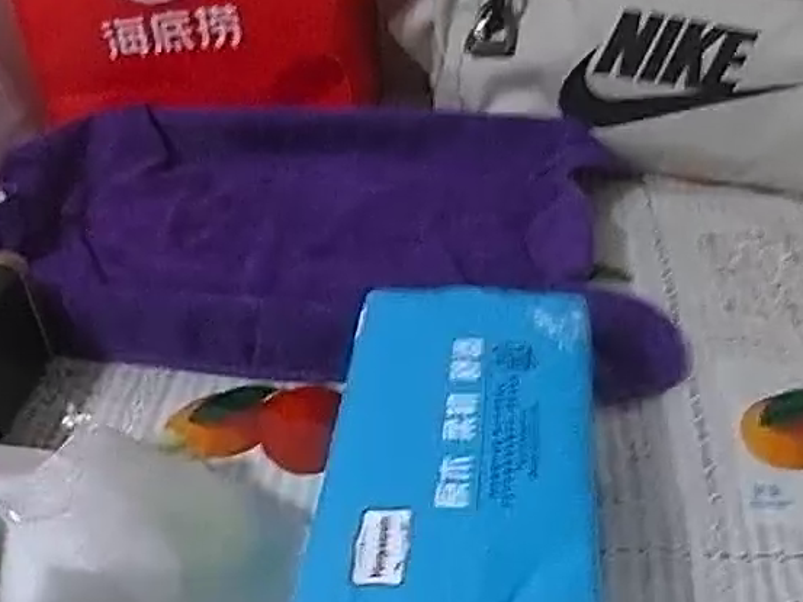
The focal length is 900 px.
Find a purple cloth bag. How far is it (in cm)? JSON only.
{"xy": [176, 237], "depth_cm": 50.3}
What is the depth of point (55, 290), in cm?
41.6
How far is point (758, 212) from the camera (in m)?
0.481
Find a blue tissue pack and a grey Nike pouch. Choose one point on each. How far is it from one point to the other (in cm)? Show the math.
Blue tissue pack: pixel (450, 565), depth ~ 24.8 cm
Grey Nike pouch: pixel (732, 34), depth ~ 45.5 cm
Gap in the image plane ~ 31.7 cm
Depth gap = 45.5 - 24.8 = 20.7 cm
Straight-line distance = sqrt(gap in the image plane**2 + depth gap**2) = sqrt(31.7**2 + 20.7**2) = 37.9 cm
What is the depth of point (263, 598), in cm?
30.1
